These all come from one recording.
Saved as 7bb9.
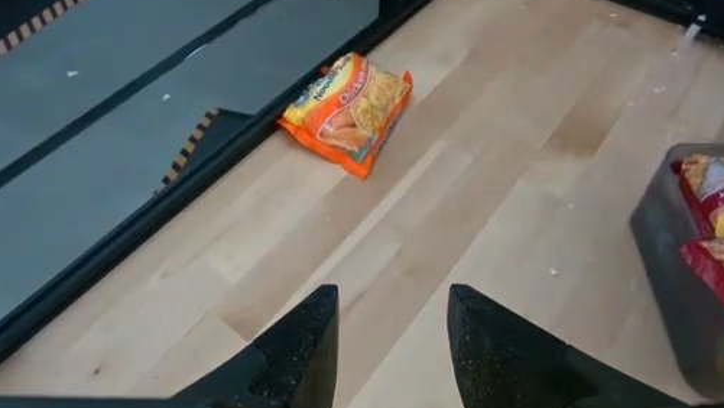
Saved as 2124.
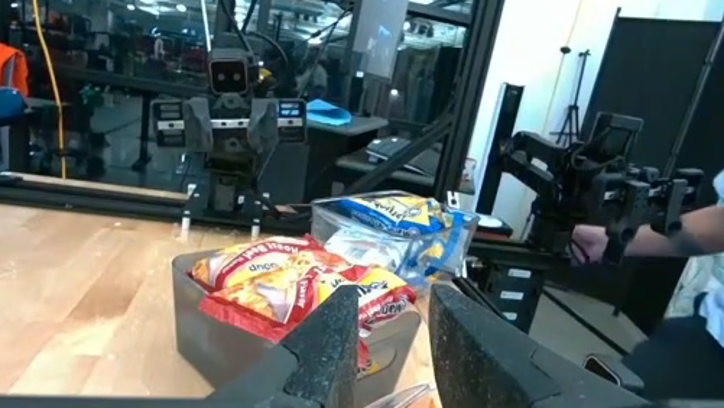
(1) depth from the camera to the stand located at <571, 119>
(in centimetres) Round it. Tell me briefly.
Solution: It's about 315 centimeters away.
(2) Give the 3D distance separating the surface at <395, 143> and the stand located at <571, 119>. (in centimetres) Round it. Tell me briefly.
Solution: approx 221 centimeters
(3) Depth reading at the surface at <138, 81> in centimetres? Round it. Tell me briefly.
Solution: Depth: 330 centimeters.
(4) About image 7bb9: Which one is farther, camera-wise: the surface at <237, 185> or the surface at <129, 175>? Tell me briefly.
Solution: The surface at <129, 175> is further.
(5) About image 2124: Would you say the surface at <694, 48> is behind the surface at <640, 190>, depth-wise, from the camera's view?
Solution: Yes.
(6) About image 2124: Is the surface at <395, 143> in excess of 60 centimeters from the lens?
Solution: Yes.
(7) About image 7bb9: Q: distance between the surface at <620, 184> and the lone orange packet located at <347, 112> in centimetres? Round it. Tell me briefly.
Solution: approx 28 centimeters
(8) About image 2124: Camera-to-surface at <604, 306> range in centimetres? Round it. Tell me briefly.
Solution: About 284 centimeters from the camera.
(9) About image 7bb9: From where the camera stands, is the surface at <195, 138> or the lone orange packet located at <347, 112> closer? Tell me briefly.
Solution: It's the lone orange packet located at <347, 112>.
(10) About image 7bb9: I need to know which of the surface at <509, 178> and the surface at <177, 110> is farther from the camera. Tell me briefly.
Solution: The surface at <177, 110> is deeper.
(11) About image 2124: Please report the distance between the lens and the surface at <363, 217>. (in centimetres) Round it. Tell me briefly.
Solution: Around 62 centimeters.
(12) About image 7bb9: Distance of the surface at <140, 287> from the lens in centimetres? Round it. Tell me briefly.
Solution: Looks like 40 centimeters.
